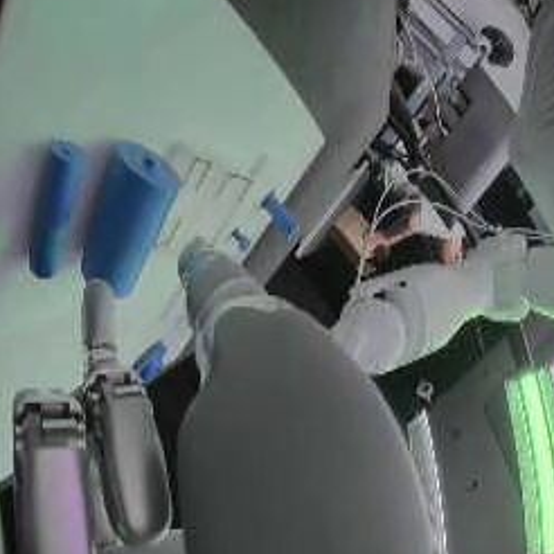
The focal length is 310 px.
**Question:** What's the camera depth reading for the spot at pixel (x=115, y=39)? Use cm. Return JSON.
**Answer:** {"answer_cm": 9.4}

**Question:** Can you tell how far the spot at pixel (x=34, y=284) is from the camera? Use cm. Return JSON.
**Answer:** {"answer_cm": 12.1}

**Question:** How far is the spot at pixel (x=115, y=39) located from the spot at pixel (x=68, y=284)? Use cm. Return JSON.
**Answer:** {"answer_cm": 11.2}

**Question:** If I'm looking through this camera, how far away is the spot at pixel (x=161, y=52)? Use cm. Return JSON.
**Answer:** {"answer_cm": 11.7}

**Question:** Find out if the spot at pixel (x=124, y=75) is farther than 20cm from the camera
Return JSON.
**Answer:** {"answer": false}

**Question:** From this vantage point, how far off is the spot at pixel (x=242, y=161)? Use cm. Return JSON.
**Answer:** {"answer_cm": 24.4}

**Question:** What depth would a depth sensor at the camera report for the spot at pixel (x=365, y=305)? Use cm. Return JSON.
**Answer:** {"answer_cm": 44.4}

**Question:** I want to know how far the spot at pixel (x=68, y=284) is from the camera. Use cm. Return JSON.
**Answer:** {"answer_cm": 14.6}

